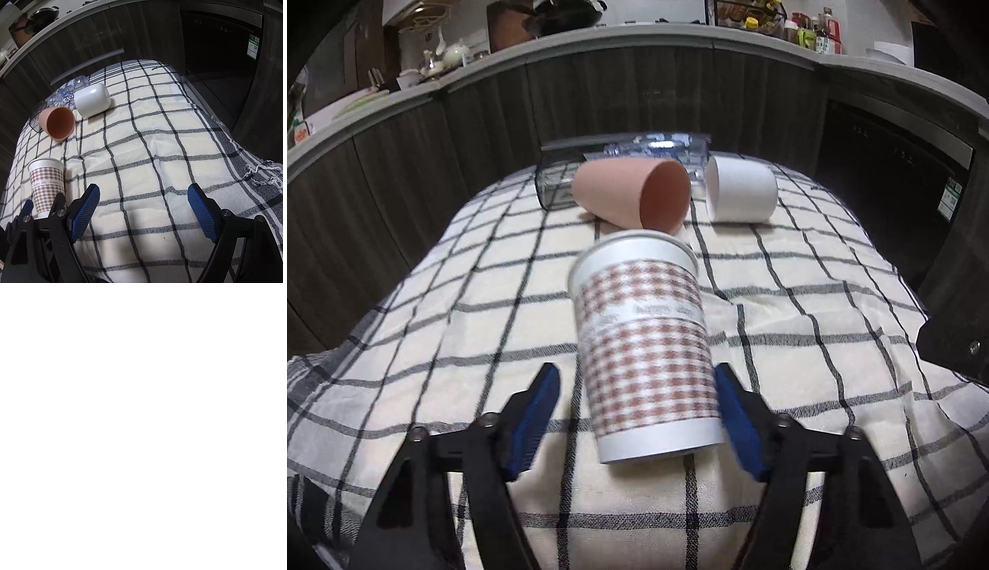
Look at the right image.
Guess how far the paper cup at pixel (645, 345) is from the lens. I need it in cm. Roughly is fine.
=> 10 cm
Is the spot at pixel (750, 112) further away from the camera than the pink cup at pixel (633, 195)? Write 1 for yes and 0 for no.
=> 1
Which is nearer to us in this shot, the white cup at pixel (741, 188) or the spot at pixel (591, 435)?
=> The spot at pixel (591, 435)
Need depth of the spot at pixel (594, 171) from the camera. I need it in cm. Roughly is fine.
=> 23 cm
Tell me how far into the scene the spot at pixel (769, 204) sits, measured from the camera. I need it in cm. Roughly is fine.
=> 22 cm
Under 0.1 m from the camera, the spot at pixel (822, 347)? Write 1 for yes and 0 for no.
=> 0
